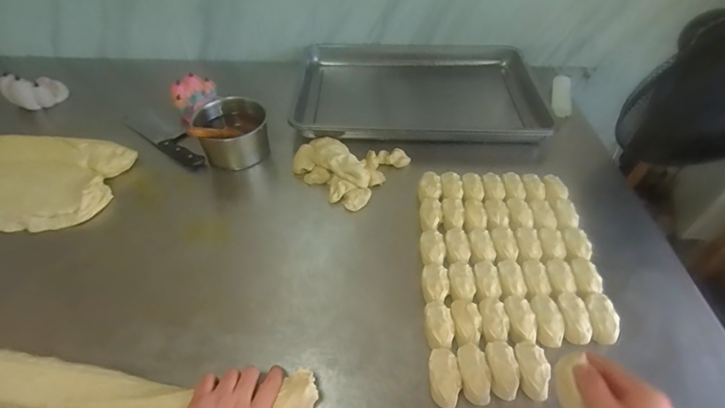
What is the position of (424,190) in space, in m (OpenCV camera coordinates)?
(0.119, -0.025, 0.771)

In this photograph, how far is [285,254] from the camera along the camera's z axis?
749 mm

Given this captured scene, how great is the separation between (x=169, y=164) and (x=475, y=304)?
0.749 meters

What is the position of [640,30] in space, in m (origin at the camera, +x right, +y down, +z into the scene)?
(0.785, -0.489, 1.123)

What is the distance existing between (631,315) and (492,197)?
29.4 centimetres

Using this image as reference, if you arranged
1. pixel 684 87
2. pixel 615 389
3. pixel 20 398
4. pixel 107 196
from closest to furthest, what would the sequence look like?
1. pixel 615 389
2. pixel 20 398
3. pixel 684 87
4. pixel 107 196

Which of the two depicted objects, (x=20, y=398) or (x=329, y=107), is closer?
(x=20, y=398)

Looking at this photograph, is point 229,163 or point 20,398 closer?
point 20,398

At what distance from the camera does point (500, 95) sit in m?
1.324

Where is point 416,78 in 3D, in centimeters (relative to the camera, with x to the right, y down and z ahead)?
(17.4, -40.6, 128.6)

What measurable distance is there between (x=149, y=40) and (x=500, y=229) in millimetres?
1183

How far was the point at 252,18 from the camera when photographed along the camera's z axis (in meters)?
1.153

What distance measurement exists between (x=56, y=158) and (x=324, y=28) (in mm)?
755

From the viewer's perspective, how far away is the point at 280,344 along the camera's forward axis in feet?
1.977

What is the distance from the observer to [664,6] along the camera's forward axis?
42.11 inches

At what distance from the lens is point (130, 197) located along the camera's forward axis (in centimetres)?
87.5

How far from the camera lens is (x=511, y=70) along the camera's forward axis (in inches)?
44.21

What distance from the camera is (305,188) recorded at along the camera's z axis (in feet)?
2.791

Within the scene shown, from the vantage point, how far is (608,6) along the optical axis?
107.7 centimetres

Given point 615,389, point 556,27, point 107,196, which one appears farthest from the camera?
point 556,27

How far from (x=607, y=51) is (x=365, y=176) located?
90.0cm

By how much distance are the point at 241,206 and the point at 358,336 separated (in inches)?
16.28

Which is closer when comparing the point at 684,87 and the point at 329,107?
the point at 684,87
